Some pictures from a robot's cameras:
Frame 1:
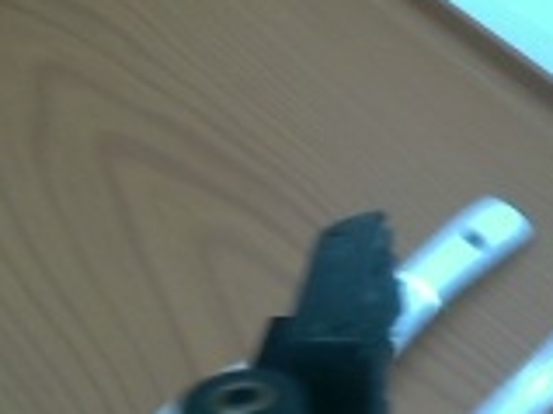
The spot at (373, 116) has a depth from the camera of 27.1 cm.
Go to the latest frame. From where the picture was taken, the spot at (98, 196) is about 28.5 cm away.
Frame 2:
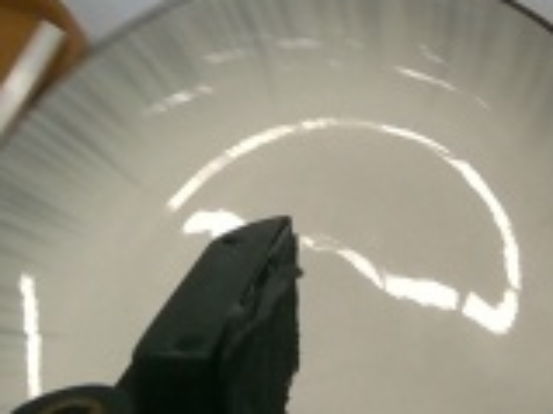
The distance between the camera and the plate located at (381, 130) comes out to 19.7 cm.
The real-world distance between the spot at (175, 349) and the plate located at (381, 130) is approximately 13.4 cm.
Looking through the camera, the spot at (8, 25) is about 27.5 cm away.
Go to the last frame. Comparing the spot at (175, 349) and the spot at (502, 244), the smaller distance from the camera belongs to the spot at (175, 349).
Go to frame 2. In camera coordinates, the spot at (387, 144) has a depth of 19.5 cm.
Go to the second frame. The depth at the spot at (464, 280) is 17.4 cm.
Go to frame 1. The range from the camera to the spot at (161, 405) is 23.9 cm.
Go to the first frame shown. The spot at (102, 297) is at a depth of 26.4 cm.
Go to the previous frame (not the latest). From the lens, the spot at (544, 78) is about 25.0 cm away.
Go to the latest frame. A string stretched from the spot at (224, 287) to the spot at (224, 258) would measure 0.7 cm.
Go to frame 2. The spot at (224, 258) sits 9.2 cm from the camera.
